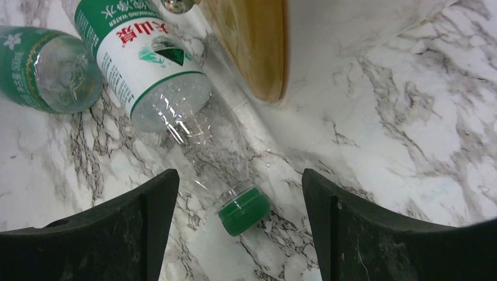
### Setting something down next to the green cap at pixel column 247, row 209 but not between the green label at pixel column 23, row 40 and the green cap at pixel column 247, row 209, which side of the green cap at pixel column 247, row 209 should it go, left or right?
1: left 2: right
2

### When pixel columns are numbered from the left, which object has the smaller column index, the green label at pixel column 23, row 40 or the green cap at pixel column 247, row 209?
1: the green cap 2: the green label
2

